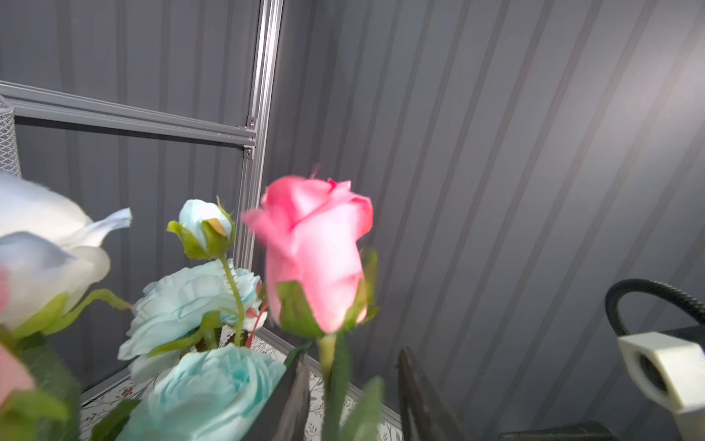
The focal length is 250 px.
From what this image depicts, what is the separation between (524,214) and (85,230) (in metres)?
0.509

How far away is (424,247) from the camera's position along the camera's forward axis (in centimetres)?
49.3

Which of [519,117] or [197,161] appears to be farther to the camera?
[197,161]

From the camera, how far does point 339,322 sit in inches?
3.51

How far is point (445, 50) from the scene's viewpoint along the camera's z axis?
42.2 centimetres

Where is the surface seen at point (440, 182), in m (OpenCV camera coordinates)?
(0.163, -0.066, 0.461)

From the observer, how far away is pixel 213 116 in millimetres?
509

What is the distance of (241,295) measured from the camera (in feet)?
0.473

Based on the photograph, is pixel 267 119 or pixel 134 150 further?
pixel 267 119

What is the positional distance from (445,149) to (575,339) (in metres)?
0.374

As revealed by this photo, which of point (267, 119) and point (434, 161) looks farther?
point (267, 119)

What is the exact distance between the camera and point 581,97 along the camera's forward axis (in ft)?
1.195

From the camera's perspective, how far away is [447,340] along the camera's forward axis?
0.507 metres

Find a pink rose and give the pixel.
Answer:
[317, 252]

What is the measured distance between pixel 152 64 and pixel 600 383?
0.880 meters

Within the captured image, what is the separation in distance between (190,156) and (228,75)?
17.5cm

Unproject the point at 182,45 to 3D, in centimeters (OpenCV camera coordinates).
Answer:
(-28.9, -27.8, 41.8)

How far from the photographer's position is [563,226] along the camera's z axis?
15.71 inches
